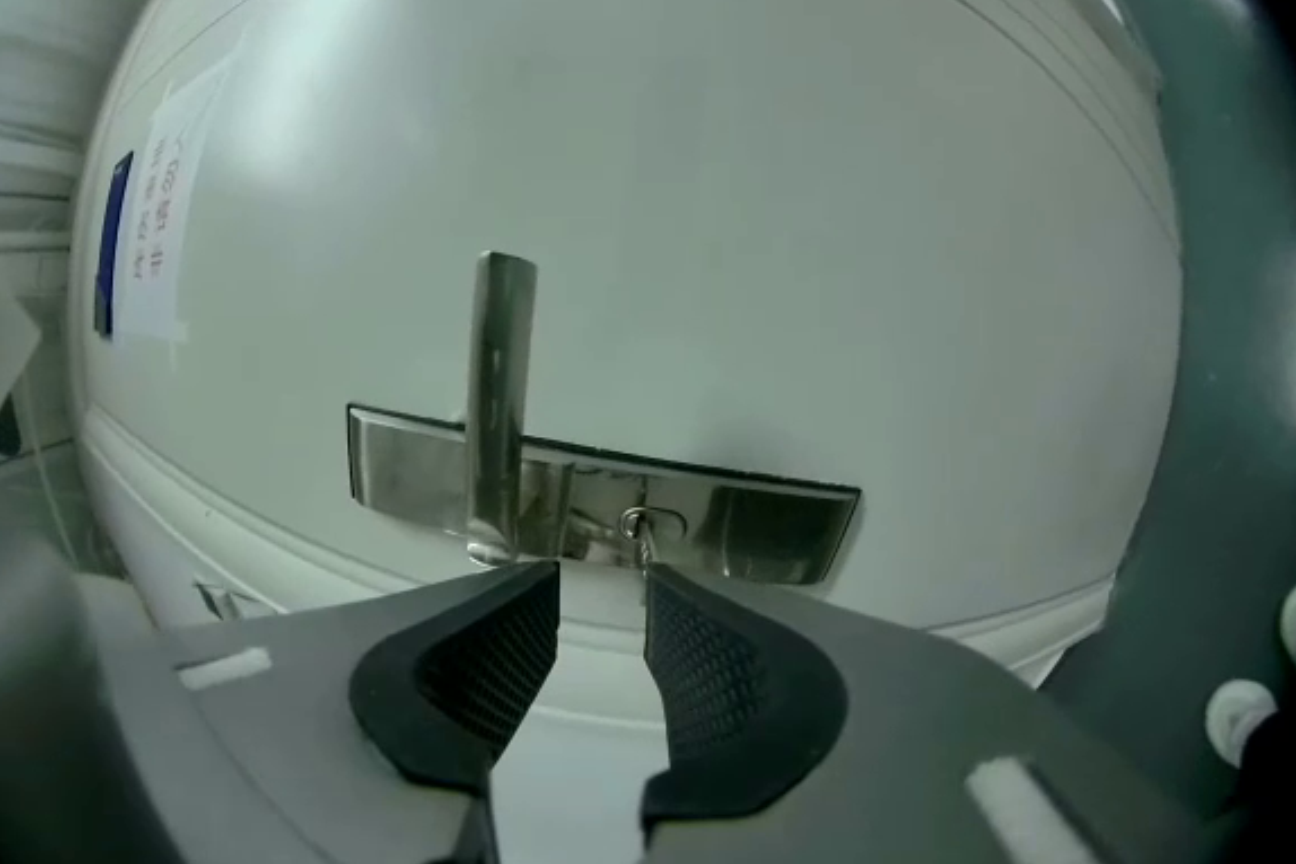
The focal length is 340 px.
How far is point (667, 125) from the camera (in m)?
0.150
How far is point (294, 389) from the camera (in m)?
0.195
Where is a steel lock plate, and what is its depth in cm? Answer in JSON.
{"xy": [773, 524], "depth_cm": 18.9}
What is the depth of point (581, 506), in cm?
18.8
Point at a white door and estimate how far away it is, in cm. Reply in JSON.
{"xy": [671, 134], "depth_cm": 15.1}
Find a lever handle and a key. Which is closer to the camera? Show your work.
Lever handle: pixel (502, 350), depth ~ 12.5 cm
Key: pixel (644, 524), depth ~ 19.0 cm
Depths: 12.5 < 19.0
Closer: lever handle
